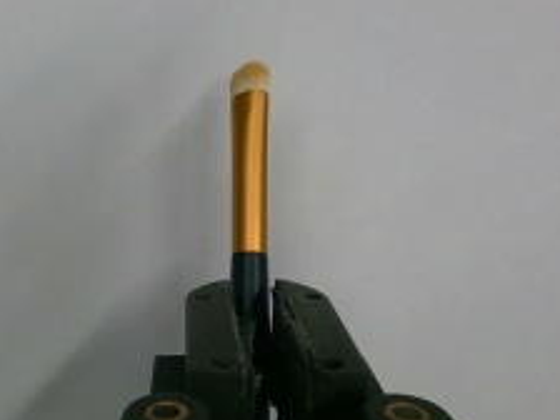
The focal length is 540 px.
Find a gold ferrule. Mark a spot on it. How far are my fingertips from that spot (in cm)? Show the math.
Where the fingertips would meet: at (254, 323), depth: about 11.2 cm
Gold ferrule: at (248, 153), depth: about 9.2 cm
Forward = object depth - fingertip depth = 9.2 - 11.2 = -2.0 cm
Right of the fingertips: about -0.3 cm
Down from the fingertips: about -3.0 cm
Straight-line distance = sqrt(forward^2 + right^2 + down^2) = sqrt((-2.0)^2 + (-0.3)^2 + (-3.0)^2) = 3.6 cm
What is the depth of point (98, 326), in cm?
12.7
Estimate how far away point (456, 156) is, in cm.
14.2
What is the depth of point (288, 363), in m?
0.082
